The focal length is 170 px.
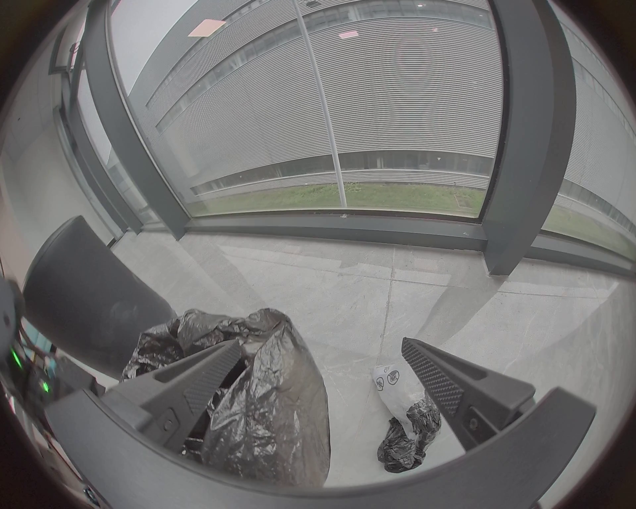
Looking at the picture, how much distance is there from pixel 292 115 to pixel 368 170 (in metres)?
0.25

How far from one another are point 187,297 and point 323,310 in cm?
49.4

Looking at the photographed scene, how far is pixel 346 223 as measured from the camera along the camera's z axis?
0.50m

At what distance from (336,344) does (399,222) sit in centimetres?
35.5

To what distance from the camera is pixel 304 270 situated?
473 millimetres

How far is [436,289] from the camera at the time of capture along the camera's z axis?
336 mm

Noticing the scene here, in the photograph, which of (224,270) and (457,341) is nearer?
(457,341)

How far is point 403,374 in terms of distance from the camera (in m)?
0.20

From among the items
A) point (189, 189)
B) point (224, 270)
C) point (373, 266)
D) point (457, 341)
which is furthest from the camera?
point (189, 189)

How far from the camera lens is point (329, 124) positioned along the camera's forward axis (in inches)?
14.55

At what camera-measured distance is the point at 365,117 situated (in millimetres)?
328

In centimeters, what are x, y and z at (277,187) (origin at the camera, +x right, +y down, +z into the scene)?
(-13.5, -23.7, 56.6)

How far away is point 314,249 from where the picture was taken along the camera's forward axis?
519 millimetres

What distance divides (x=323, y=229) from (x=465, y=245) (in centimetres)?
40.4

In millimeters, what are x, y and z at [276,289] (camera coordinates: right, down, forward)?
(-107, 90, 449)

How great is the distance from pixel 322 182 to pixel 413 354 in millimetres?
503

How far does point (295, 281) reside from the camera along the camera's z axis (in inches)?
17.82

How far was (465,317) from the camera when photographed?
0.27m

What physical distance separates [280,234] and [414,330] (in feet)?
1.63

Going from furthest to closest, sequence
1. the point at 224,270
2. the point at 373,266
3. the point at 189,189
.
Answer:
1. the point at 189,189
2. the point at 224,270
3. the point at 373,266

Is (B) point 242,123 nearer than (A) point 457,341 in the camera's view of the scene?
No

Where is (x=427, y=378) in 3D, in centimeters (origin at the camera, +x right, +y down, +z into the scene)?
(5.2, 5.8, 6.2)
